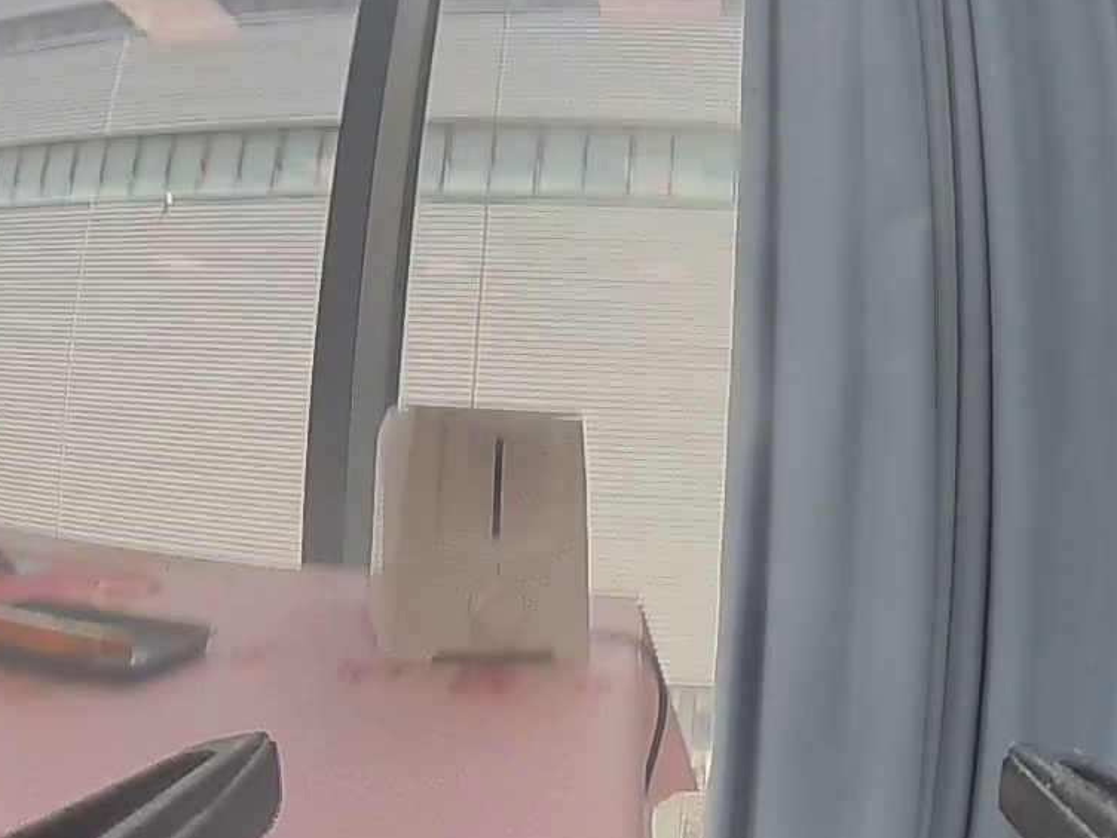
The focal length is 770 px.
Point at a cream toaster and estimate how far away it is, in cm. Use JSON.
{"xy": [480, 535], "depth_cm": 46.8}
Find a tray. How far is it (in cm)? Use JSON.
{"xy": [158, 645], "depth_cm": 37.8}
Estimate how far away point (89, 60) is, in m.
1.231
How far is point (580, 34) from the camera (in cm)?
121.6
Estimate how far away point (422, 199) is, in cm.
119.8
